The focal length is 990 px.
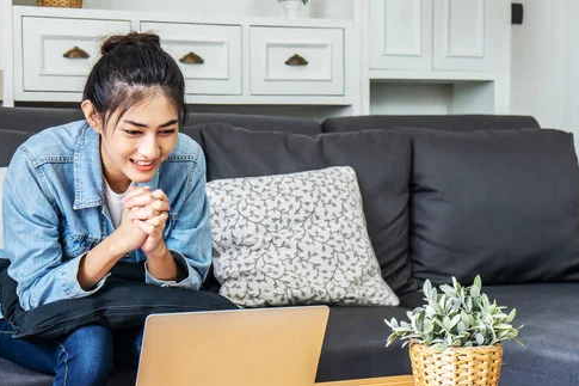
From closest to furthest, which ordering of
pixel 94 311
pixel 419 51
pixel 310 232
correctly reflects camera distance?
pixel 94 311
pixel 310 232
pixel 419 51

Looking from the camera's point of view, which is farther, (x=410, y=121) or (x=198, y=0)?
(x=198, y=0)

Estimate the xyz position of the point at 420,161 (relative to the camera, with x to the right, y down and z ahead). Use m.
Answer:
(0.35, -0.08, 2.62)

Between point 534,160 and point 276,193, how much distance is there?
0.80m

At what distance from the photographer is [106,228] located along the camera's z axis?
5.68 ft

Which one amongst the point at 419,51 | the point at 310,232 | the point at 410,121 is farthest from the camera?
the point at 419,51

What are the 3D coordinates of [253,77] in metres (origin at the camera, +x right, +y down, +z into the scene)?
(-0.12, -0.39, 3.30)

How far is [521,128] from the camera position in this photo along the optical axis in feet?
9.77

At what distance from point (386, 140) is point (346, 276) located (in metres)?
0.49

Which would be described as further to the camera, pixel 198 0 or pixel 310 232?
pixel 198 0

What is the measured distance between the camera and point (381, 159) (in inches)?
101

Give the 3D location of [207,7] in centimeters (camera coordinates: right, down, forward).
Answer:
(-30, -68, 365)

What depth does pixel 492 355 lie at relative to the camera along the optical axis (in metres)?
1.31

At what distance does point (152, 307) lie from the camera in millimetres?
1634

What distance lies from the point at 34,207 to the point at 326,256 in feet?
2.66

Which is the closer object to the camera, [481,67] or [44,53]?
[44,53]

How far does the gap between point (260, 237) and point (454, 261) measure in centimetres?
57

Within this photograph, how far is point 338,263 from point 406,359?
33 centimetres

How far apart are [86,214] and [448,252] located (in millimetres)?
1135

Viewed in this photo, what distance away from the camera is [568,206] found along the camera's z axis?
267 centimetres

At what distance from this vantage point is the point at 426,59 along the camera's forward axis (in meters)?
3.57

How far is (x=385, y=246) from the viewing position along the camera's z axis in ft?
8.23

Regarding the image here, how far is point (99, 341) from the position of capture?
1587 millimetres
